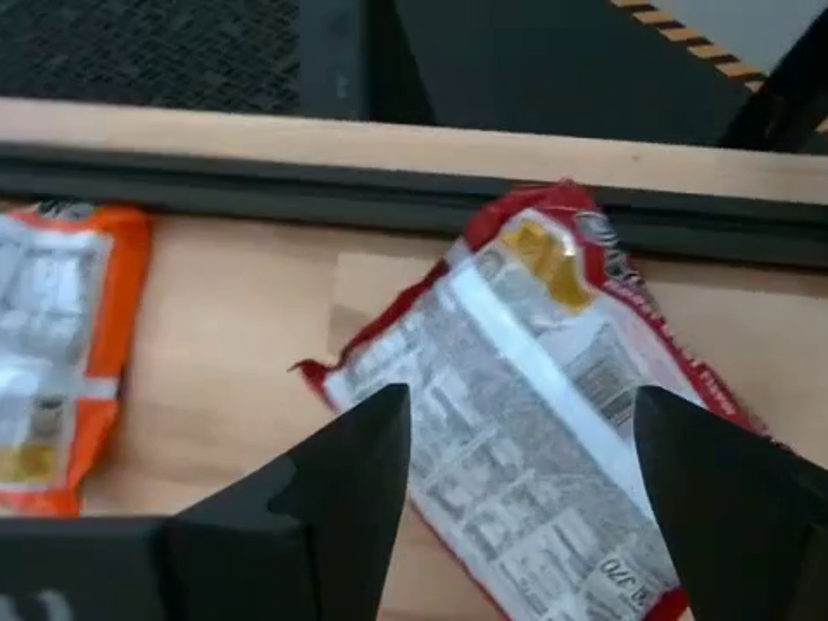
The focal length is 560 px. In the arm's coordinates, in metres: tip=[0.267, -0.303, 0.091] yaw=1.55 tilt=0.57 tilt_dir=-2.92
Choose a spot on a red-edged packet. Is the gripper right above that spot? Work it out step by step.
Red-edged packet: at (516, 430)
Spot straight below the gripper: (537, 414)
Offset right in the picture ~ -0.006 m
Offset up in the picture ~ -0.005 m
Picture right, in the arm's axes = (cos(yaw), sin(yaw)) = (cos(1.55), sin(1.55)) = (0.021, 1.000)
Picture up, in the arm's axes = (-sin(yaw), cos(yaw)) = (-1.000, 0.021)
Move = offset right * picture right + offset up * picture up = -0.006 * (0.021, 1.000) + (-0.005) * (-1.000, 0.021) = (0.005, -0.006) m
New position = tip + move = (0.267, -0.303) + (0.005, -0.006) = (0.272, -0.309) m
Distance to move = sqrt(0.005**2 + (-0.006)**2) = 0.008 m
Lined up (within 0.02 m)? 0.008 < 0.02, so yes
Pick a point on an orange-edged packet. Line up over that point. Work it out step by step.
Orange-edged packet: at (9, 352)
Spot straight below the gripper: (537, 414)
Offset right in the picture ~ -0.182 m
Offset up in the picture ~ 0.019 m
Picture right, in the arm's axes = (cos(yaw), sin(yaw)) = (cos(1.55), sin(1.55)) = (0.021, 1.000)
Picture up, in the arm's axes = (-sin(yaw), cos(yaw)) = (-1.000, 0.021)
Move = offset right * picture right + offset up * picture up = -0.182 * (0.021, 1.000) + 0.019 * (-1.000, 0.021) = (-0.023, -0.182) m
New position = tip + move = (0.267, -0.303) + (-0.023, -0.182) = (0.244, -0.485) m
Distance to move = sqrt((-0.023)**2 + (-0.182)**2) = 0.183 m
Lined up before moving (within 0.02 m)? 0.183 >= 0.02, so no
